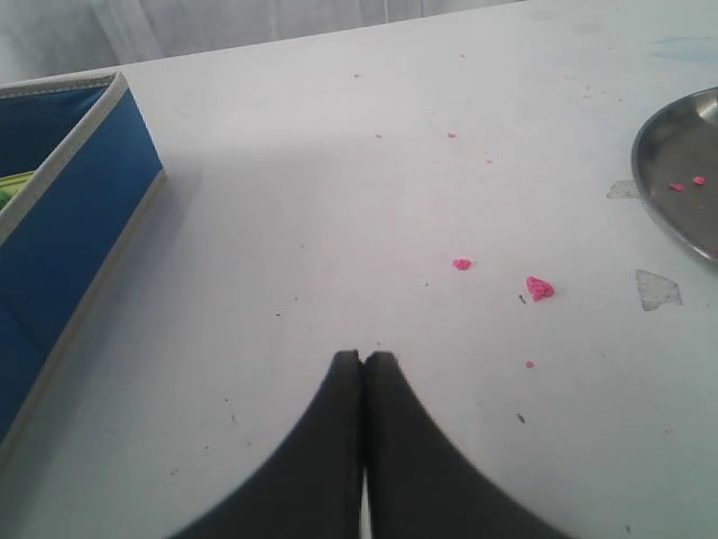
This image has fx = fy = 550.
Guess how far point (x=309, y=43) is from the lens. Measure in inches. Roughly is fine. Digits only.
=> 26
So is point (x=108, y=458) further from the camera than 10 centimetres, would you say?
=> Yep.
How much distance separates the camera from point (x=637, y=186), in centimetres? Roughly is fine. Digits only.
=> 37
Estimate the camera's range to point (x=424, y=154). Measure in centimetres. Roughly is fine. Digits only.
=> 44
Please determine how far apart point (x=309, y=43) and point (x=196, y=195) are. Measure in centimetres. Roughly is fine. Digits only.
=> 31
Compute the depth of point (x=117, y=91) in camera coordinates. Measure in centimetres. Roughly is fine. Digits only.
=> 39
